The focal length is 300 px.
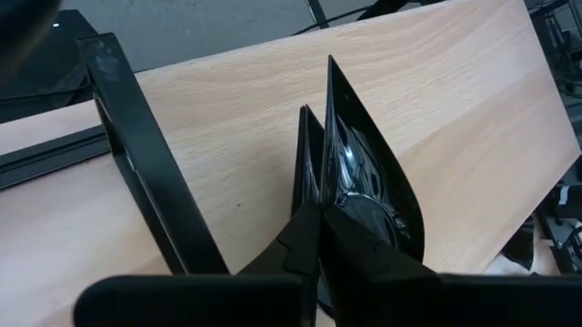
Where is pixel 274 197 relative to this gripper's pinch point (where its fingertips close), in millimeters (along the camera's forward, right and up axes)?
(30, -19, 4)

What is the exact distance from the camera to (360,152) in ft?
0.363

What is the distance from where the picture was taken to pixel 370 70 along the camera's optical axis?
0.178m

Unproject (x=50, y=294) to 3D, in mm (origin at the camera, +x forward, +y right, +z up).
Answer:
(208, -173, -92)

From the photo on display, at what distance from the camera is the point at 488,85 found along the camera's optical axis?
0.237m

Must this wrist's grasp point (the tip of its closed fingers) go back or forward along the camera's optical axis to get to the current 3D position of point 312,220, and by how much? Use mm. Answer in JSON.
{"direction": "back", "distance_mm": 21}

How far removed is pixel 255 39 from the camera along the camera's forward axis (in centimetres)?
120.8

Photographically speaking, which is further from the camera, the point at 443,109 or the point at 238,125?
the point at 443,109

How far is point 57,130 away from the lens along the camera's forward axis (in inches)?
8.27

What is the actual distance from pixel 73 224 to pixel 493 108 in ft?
1.114

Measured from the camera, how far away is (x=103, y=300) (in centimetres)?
3.6

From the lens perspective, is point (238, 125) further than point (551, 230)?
No

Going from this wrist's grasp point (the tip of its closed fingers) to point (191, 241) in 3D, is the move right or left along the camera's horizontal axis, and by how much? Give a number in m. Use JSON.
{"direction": "left", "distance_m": 0.044}

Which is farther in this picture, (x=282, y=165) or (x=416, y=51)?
(x=416, y=51)

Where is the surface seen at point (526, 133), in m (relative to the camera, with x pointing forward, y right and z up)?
(0.253, 0.203, 0.028)

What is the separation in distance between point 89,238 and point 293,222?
0.210 m

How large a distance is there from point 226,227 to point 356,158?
63 millimetres

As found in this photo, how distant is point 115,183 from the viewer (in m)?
0.235

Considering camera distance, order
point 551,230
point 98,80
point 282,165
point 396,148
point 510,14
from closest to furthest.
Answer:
point 98,80 → point 282,165 → point 396,148 → point 510,14 → point 551,230

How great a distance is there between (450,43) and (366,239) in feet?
0.684

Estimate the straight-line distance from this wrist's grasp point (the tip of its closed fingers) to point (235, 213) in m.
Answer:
0.041

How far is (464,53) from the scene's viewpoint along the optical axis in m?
0.227

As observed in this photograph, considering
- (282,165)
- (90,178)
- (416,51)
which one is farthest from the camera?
(90,178)

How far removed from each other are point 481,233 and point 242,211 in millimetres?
174

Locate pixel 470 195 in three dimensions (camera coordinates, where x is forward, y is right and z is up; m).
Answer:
(0.207, 0.126, -0.021)

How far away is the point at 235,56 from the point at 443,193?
0.506ft

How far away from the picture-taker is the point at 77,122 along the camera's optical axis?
0.216 meters
